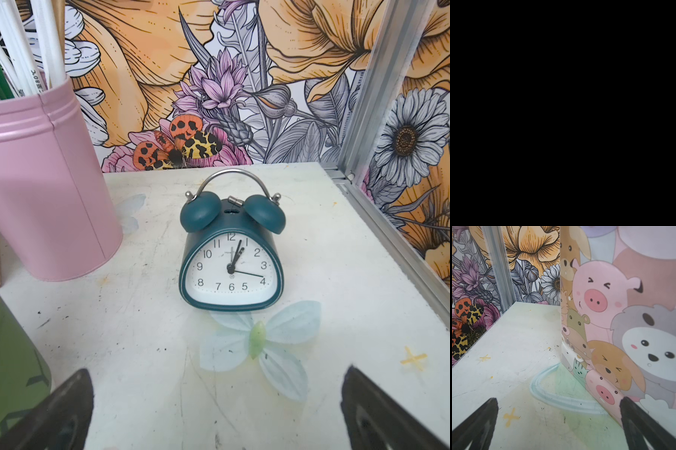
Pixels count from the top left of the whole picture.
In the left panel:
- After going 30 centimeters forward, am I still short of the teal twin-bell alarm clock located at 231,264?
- no
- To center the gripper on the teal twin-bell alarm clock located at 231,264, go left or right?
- right
